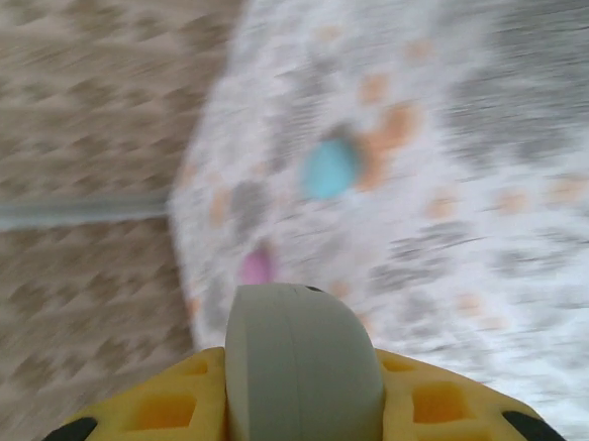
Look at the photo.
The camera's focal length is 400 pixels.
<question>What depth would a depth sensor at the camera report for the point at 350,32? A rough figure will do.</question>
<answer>31 centimeters</answer>
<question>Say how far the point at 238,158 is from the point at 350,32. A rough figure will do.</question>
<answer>25 centimeters</answer>
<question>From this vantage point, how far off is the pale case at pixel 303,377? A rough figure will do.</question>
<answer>7 centimeters</answer>
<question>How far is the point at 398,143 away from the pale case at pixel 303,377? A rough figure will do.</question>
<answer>24 centimeters</answer>
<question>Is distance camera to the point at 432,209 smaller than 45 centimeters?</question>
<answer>yes</answer>
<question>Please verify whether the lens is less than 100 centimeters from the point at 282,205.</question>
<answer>yes</answer>
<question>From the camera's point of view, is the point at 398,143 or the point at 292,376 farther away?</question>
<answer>the point at 398,143</answer>
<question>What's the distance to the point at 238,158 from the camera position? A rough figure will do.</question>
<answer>53 centimeters</answer>
